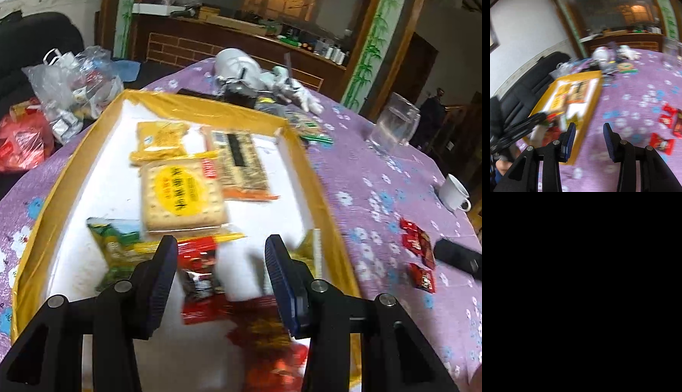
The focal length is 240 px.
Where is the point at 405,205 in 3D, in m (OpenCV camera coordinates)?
(0.306, 0.024, 0.363)

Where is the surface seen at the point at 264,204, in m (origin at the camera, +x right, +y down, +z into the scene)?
(0.025, 0.009, 0.246)

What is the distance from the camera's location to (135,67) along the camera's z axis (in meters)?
0.953

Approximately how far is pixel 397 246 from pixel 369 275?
0.418 feet

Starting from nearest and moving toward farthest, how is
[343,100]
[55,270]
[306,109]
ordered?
[55,270] → [306,109] → [343,100]

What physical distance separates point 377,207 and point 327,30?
47.60 inches

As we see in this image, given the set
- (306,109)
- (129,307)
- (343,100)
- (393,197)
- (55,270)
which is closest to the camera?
(129,307)

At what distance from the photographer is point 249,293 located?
0.174 metres

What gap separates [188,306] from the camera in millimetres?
145

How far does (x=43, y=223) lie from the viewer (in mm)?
118

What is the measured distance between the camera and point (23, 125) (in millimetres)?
475

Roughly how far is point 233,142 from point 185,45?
1066mm

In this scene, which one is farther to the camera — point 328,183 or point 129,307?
point 328,183

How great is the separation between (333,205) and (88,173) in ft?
0.925

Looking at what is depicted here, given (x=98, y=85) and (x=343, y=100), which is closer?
(x=98, y=85)

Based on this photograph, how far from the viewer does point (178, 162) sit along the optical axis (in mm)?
207

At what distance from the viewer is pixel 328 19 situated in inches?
38.99

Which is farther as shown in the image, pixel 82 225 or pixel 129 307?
pixel 82 225

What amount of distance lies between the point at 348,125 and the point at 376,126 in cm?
8.1

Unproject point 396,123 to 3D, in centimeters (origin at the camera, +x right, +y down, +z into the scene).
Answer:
(35.3, -15.3, 43.1)

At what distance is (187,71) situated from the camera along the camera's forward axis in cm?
42.9

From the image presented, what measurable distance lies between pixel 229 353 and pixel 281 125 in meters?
0.276

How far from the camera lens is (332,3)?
2.996 feet
